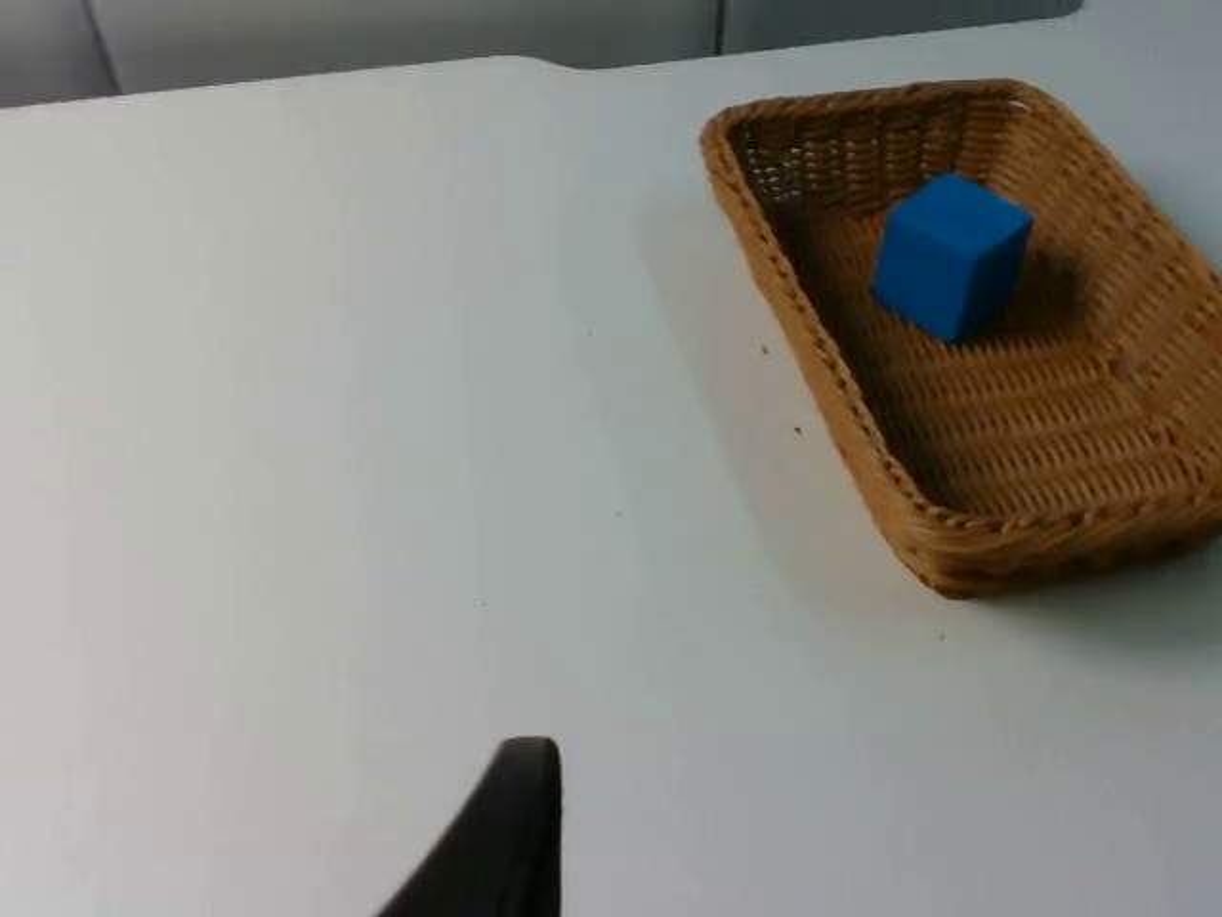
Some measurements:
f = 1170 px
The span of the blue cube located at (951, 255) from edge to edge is 71 mm.
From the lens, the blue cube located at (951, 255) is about 538 mm away.
